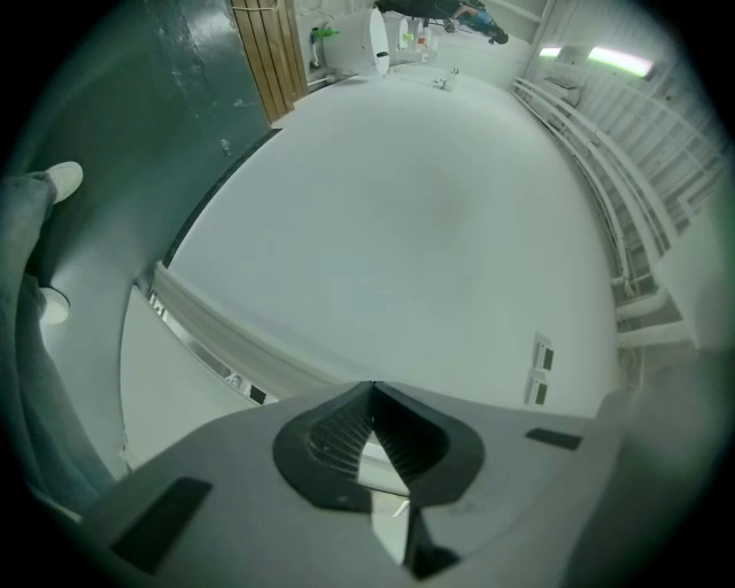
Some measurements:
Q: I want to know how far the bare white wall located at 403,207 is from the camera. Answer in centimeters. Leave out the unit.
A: 60.9
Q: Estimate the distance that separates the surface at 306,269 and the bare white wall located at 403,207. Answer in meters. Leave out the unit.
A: 0.425
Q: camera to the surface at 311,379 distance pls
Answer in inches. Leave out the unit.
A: 17.3
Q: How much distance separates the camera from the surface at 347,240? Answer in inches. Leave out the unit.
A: 22.3
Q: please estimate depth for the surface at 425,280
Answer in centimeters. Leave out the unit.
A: 53.2
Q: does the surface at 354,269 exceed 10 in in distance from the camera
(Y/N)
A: Y
